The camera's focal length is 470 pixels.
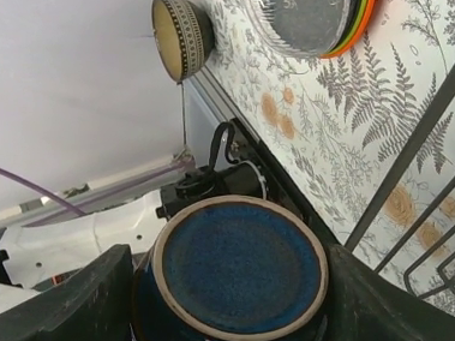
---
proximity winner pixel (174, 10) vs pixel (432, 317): pixel (432, 317)
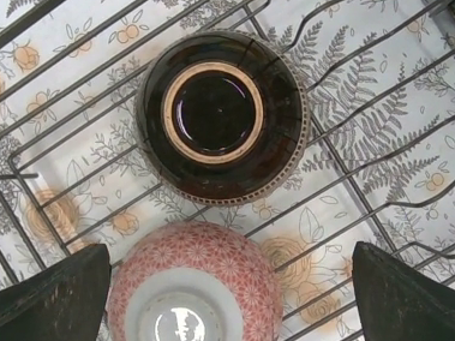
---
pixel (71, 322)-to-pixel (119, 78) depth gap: 0.228 m
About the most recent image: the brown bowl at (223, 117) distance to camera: 0.251 m
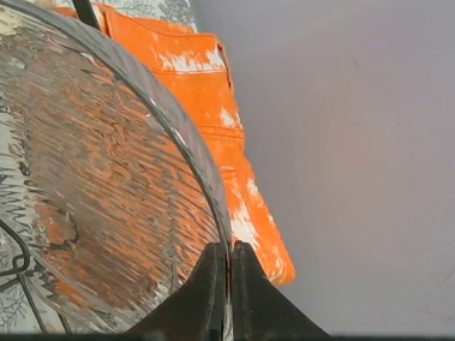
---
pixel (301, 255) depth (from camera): 0.580 m
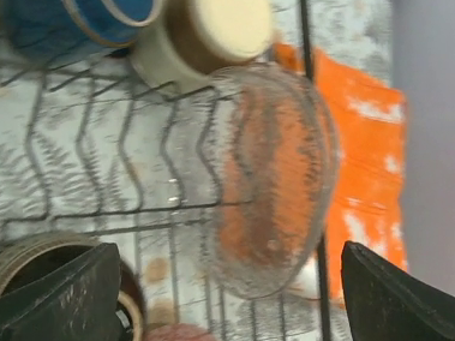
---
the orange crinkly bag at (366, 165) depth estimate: 0.501 m
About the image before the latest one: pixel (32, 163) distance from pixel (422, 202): 0.428 m
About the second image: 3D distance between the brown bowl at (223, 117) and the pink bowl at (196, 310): 0.106 m
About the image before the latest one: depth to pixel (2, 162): 0.191 m
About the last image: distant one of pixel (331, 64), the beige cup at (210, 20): pixel (331, 64)
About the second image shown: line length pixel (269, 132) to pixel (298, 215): 0.094 m
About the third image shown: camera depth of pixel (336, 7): 0.523 m
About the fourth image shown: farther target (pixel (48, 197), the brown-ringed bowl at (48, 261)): pixel (48, 197)
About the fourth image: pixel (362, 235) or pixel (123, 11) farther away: pixel (362, 235)
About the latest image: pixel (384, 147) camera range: 0.516 m
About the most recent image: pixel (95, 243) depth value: 0.291 m
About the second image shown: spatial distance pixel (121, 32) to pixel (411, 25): 0.202 m
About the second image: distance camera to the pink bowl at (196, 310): 0.256 m
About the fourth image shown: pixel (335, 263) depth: 0.400 m
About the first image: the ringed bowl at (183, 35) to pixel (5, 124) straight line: 0.344 m
